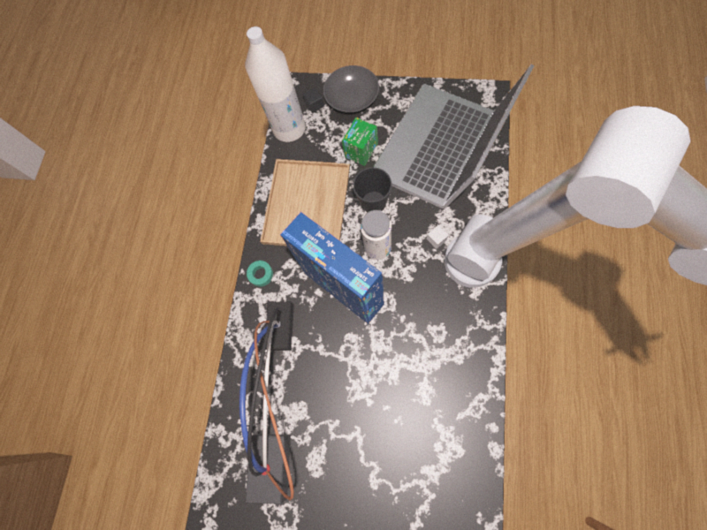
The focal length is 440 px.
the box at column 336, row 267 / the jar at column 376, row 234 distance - 6.3 inches
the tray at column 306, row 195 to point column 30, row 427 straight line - 59.0 inches
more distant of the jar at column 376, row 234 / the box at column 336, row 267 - The jar
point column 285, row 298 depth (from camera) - 40.4 inches
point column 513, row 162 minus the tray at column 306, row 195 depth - 30.4 inches
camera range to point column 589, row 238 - 68.7 inches
